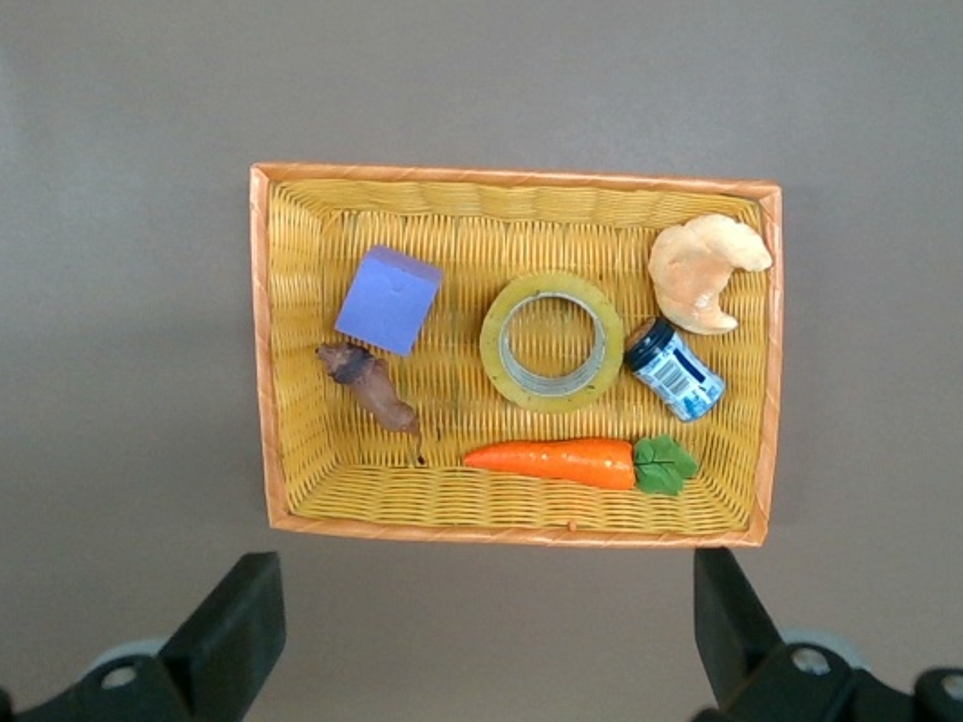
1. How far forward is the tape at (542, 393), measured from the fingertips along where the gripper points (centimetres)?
It's 38.4 centimetres.
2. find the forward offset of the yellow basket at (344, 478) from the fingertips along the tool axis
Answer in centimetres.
40.1 centimetres forward.
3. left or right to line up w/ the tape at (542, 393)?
For the tape at (542, 393), it's right.
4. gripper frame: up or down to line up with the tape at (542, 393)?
You'd move down.
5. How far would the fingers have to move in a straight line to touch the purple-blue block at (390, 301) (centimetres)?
That's about 37.0 centimetres.
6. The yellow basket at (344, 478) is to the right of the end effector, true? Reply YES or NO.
NO
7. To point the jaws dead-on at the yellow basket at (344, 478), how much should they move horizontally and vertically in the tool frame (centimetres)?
You'd move 14.3 centimetres left and 13.0 centimetres down.
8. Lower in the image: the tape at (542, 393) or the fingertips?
In the image, the fingertips appear lower than the tape at (542, 393).
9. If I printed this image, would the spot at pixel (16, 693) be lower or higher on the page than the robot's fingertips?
The spot at pixel (16, 693) is lower in the image.
